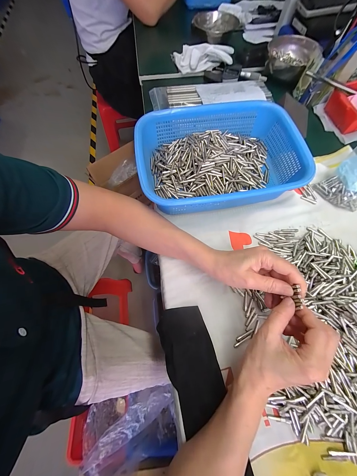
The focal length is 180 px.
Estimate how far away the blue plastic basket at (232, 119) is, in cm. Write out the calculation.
Edge pixels: (136, 167), (308, 146)
True span ≈ 32.3 cm
Span in pixels = √((308 − 136)² + (167 − 146)²) = 173 px
Distance from the camera = focal length × true span ÷ span in pixels = 180 × 32.3 ÷ 173 = 33.6 cm
